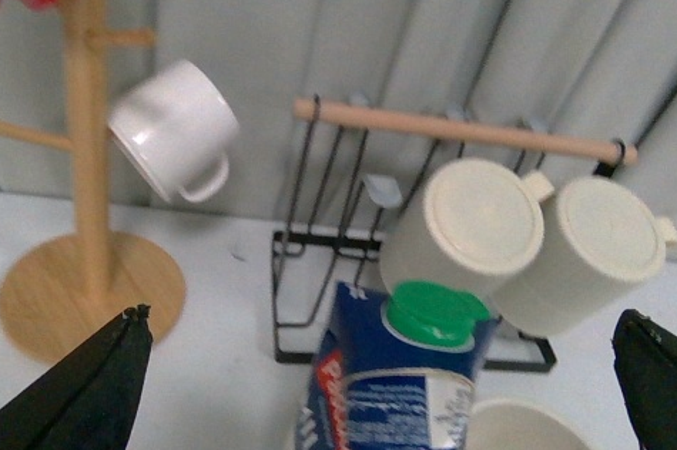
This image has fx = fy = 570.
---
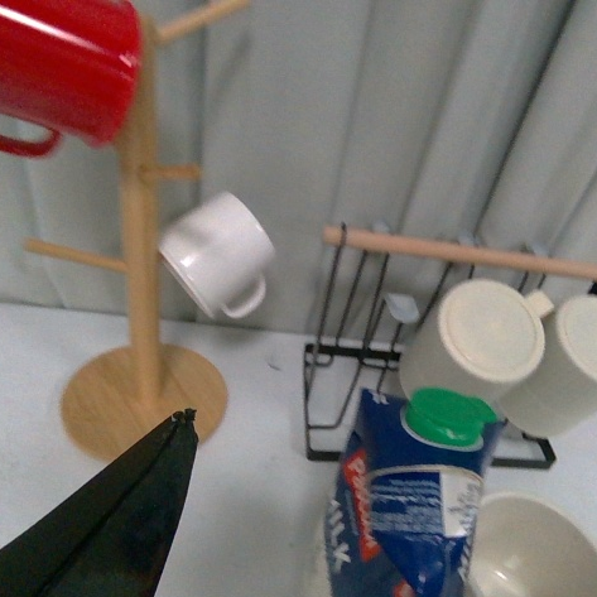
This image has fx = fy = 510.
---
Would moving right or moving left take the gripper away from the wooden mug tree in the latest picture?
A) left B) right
B)
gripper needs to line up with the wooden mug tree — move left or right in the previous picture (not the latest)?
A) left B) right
A)
